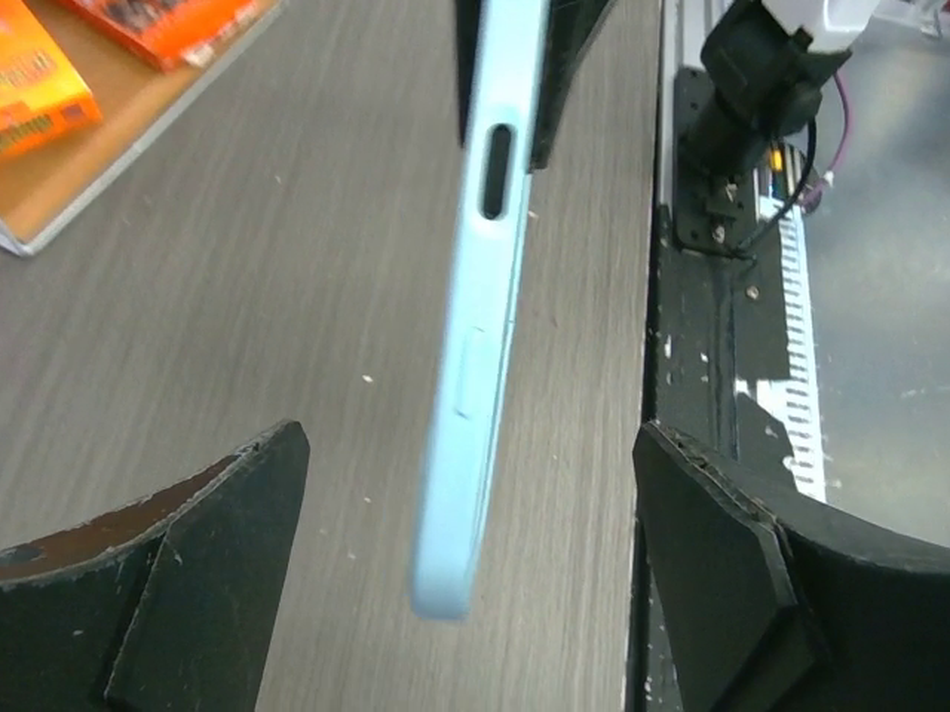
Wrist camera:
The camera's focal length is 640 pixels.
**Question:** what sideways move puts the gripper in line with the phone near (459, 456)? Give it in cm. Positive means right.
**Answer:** -0.3

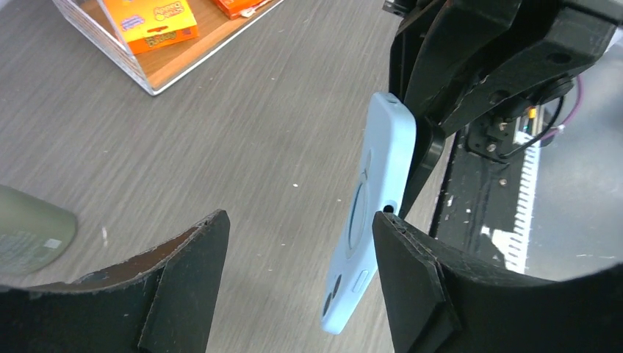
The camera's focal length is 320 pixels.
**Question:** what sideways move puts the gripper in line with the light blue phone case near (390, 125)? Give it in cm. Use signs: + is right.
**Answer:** 4.0

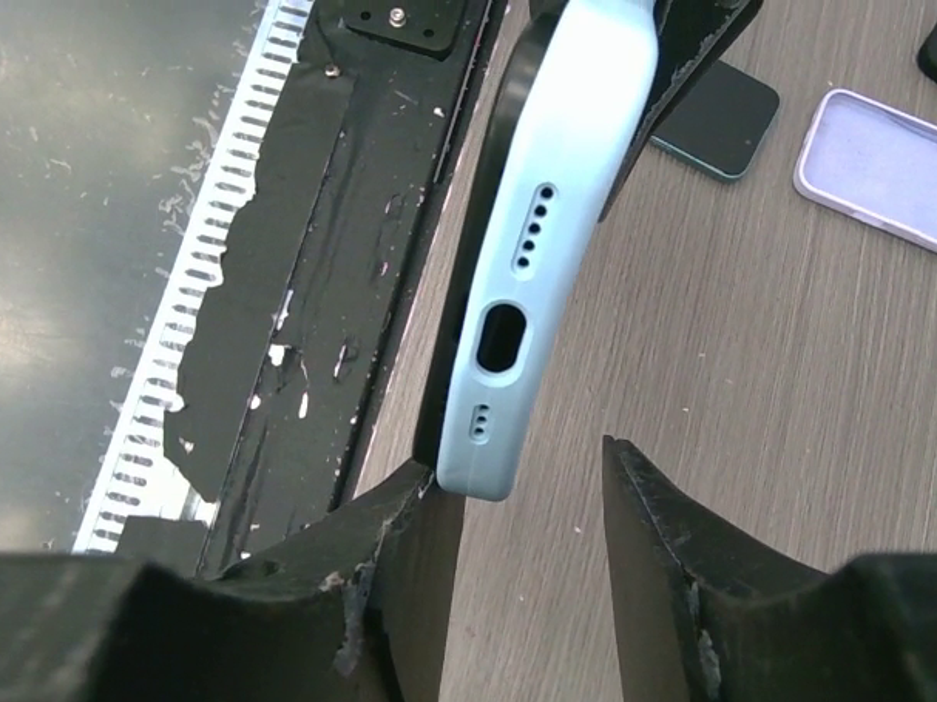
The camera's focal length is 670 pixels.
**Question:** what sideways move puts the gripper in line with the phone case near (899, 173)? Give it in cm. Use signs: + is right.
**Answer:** 23.0

